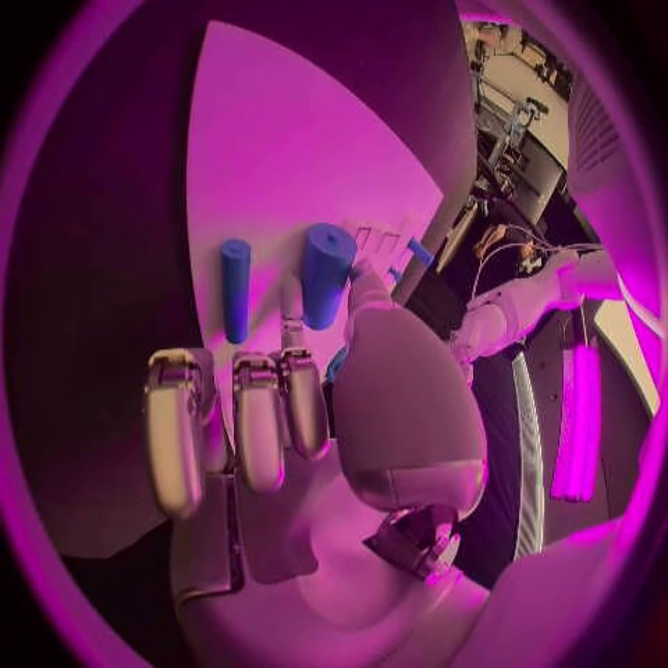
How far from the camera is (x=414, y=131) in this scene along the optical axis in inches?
4.88

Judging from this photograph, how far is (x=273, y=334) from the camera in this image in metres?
0.159

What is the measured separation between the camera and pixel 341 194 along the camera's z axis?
4.58 inches

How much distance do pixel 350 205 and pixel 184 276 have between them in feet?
0.382

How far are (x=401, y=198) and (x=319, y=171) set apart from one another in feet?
0.420

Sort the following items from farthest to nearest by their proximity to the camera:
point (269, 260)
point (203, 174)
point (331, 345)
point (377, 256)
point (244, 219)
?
point (331, 345)
point (377, 256)
point (269, 260)
point (244, 219)
point (203, 174)

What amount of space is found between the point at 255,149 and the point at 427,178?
231 mm

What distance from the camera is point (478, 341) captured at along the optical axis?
1.035ft

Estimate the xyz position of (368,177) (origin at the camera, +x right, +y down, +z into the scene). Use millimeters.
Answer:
(29, -95, 123)

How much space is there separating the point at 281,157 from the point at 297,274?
68mm

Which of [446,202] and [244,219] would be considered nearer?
[244,219]

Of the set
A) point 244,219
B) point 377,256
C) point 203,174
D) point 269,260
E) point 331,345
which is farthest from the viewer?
point 331,345

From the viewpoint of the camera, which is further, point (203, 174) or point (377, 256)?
point (377, 256)

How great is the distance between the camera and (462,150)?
0.754 feet

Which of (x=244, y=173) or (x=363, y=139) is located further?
(x=363, y=139)

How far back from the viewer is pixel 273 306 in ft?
0.449

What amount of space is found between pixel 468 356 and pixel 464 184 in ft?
1.248

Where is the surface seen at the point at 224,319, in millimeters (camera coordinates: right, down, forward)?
(-59, -6, 95)

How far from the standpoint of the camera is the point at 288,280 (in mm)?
124

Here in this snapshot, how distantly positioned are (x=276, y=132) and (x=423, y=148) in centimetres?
17.4

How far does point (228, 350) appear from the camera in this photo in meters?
0.125

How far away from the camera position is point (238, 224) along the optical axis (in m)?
0.079

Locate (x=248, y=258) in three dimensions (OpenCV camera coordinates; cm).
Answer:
(-3.7, -2.7, 7.8)
